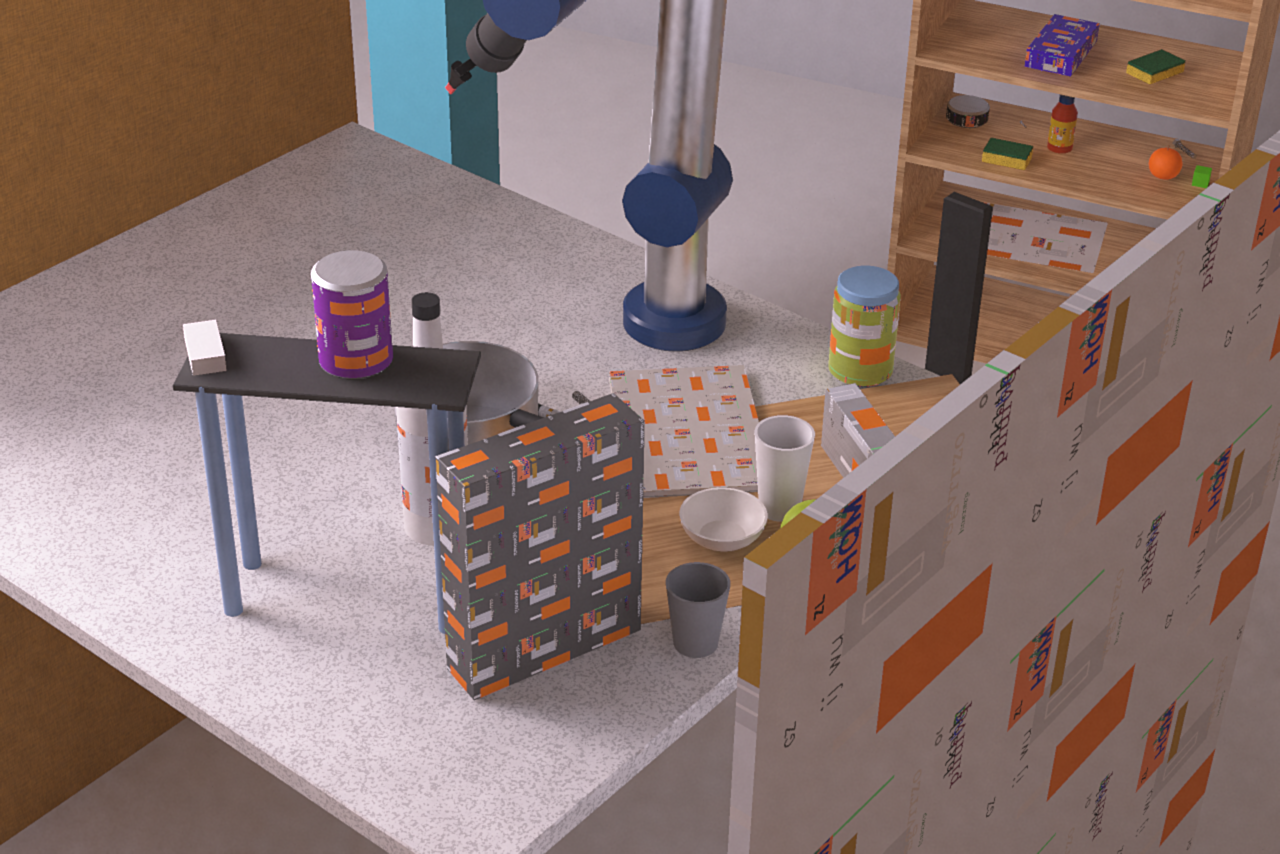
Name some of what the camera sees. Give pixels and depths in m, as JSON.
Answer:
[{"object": "cup", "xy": [697, 607], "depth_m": 2.151}, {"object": "bowl", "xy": [723, 518], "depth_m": 2.388}]

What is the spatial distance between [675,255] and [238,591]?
72.5 centimetres

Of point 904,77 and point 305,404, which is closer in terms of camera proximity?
point 305,404

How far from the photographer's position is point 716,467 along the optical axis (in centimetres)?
245.9

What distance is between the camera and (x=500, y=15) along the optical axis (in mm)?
2423

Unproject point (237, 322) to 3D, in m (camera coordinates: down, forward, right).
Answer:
(-0.135, 2.719, -0.522)

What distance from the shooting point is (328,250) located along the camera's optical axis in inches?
112.96

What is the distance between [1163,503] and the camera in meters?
2.089

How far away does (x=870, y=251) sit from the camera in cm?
465.1

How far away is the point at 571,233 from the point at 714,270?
168.1 cm

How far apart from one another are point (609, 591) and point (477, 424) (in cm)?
31.0

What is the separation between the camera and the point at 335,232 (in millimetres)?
2909

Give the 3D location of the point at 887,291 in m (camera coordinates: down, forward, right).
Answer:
(-0.164, 2.547, 0.300)

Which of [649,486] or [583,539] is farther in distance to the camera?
[649,486]

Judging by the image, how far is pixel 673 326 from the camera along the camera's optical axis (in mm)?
2661

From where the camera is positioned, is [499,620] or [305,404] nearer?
[499,620]

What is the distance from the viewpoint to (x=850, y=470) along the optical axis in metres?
2.435

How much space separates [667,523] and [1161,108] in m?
1.851
